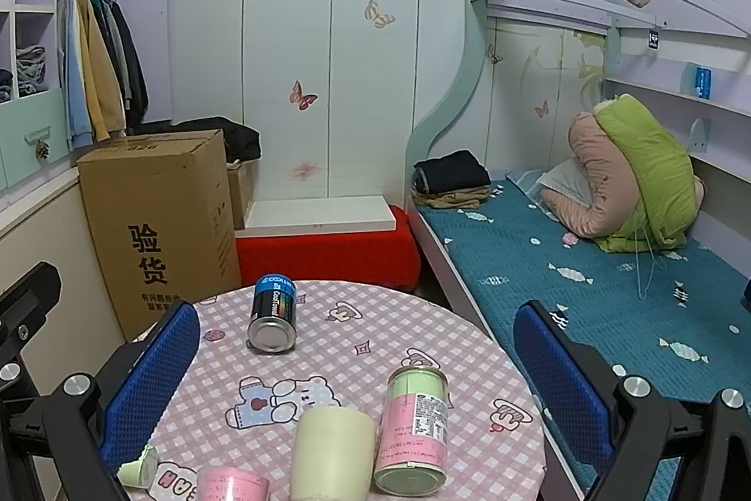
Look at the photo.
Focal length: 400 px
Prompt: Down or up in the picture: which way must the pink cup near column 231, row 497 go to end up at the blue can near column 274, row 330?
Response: Up

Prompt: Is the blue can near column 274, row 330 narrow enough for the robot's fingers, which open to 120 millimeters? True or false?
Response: True

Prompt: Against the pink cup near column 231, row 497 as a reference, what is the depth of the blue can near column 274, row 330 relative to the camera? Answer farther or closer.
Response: Farther

